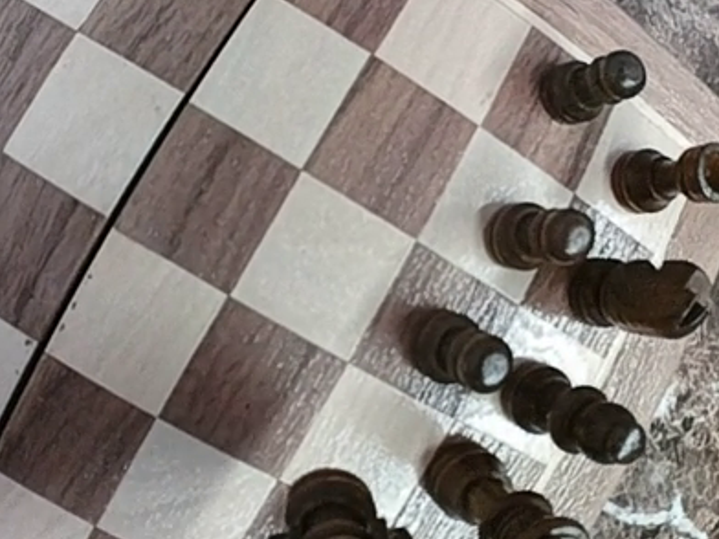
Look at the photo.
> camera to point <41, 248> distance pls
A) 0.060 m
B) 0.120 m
B
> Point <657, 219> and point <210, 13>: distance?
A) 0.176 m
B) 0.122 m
B
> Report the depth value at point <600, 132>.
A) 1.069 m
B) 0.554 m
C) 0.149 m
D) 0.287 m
C
